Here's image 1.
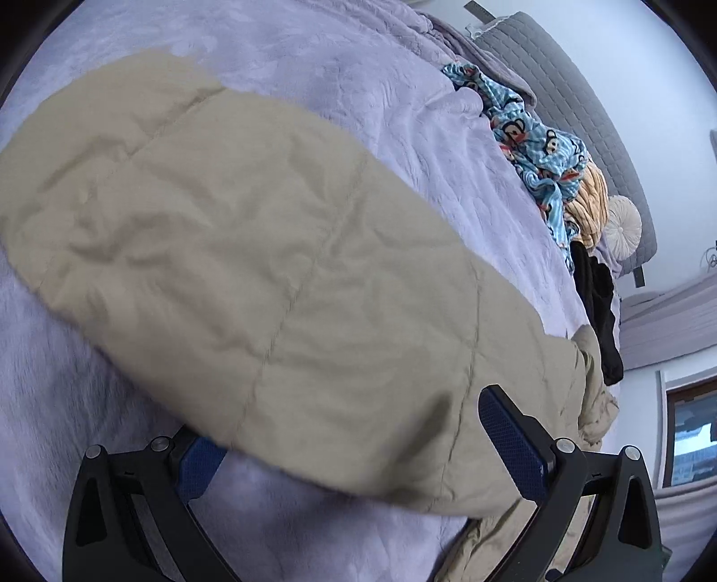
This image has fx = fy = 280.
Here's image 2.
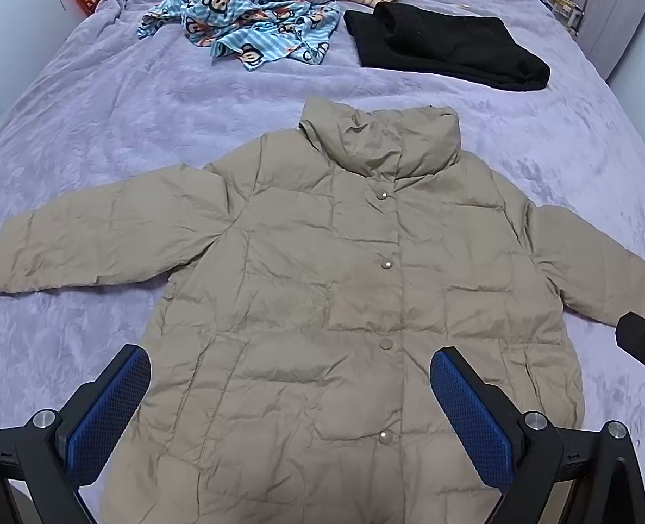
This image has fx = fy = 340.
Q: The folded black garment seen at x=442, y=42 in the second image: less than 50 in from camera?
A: Yes
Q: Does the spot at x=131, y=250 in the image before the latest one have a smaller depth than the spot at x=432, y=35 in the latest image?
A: Yes
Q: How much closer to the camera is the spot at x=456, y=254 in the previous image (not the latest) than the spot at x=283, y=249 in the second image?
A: 10.0 in
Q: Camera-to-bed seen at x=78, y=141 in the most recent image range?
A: 18.3 in
